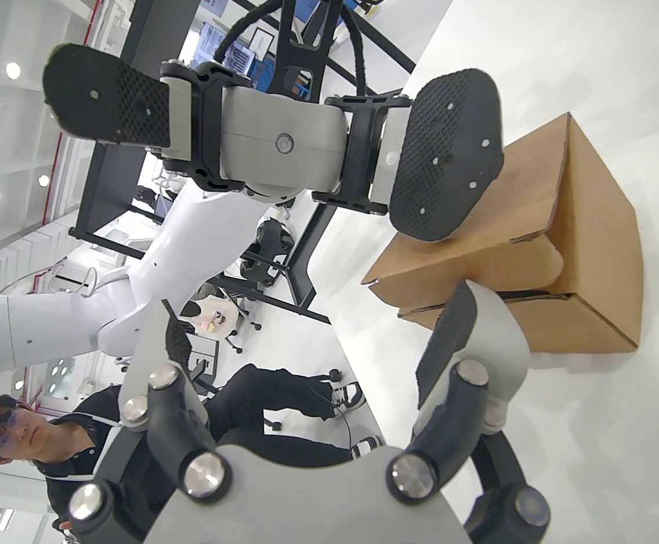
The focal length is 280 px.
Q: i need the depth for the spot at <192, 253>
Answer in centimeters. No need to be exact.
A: 31
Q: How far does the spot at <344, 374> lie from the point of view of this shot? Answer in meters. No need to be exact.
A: 1.13
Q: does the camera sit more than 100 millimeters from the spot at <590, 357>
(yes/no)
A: Yes.
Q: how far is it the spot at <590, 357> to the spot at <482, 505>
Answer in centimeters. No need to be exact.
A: 12
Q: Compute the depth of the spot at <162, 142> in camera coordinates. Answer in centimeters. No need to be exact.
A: 9
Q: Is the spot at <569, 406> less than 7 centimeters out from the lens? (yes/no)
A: No.
